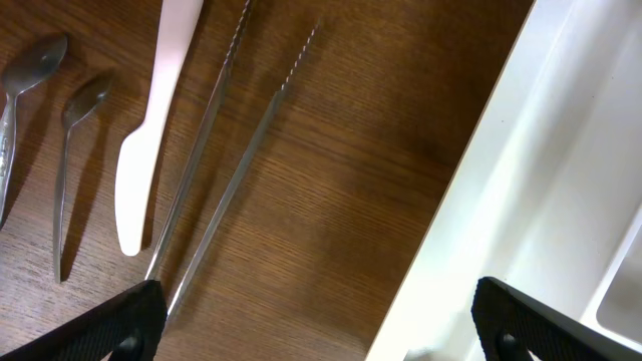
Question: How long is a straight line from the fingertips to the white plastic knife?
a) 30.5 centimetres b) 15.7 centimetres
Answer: b

